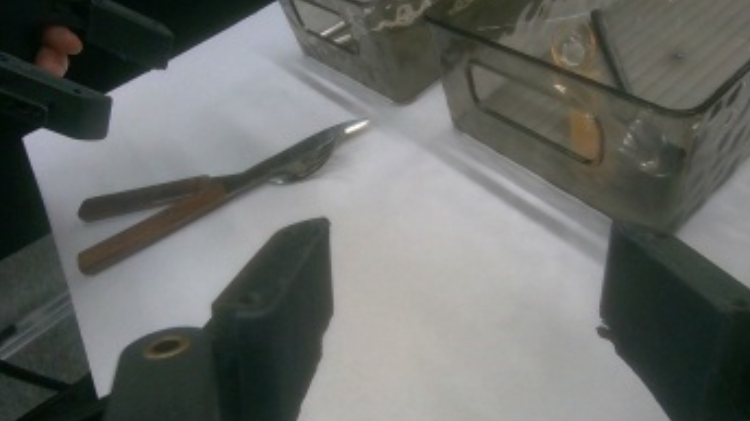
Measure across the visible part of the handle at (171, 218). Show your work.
True span ≈ 9.8 cm
Edge pixels: (79, 267), (226, 190)
Span in the image = sqrt((226 - 79)^2 + (267 - 190)^2) = 166 px
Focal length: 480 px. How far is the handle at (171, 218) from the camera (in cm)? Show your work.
Depth = focal length * true span / span in the image = 480 * 9.8 / 166 = 28.3 cm
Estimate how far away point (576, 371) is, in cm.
19.0
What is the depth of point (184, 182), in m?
0.318
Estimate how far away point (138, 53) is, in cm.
26.7
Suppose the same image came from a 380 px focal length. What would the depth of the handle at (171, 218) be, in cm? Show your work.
Depth = focal length * true span / span in the image = 380 * 9.8 / 166 = 22.4 cm
